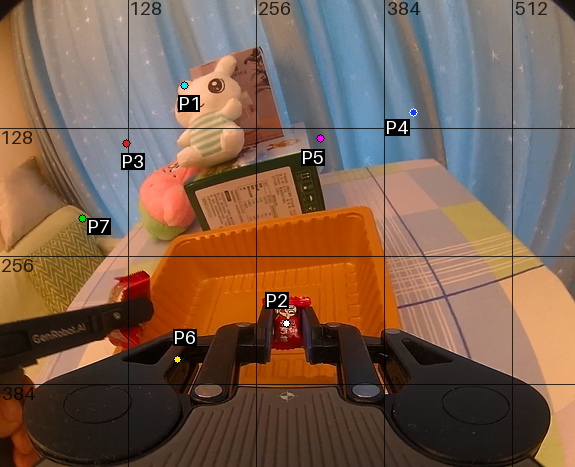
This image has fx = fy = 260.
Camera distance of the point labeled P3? 0.864 m
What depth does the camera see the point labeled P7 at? 1.064 m
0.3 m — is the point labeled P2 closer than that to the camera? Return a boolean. true
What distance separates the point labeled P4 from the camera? 0.519 m
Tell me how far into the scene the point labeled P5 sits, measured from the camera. 0.587 m
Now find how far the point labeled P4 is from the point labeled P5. 0.235 m
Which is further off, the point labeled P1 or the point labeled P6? the point labeled P1
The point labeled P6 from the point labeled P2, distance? 0.064 m
